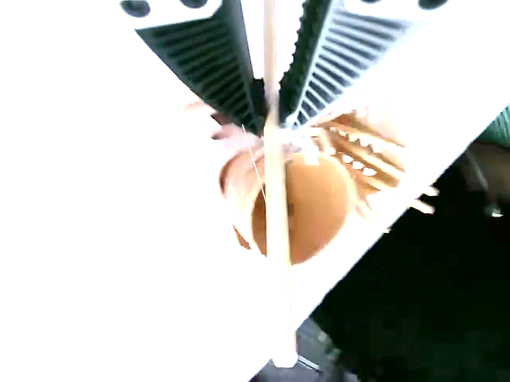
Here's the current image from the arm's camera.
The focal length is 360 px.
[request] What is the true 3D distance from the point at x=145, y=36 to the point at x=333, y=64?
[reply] 47 millimeters.
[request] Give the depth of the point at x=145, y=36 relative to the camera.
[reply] 85 millimeters.
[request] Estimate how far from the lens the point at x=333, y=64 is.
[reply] 93 millimeters.
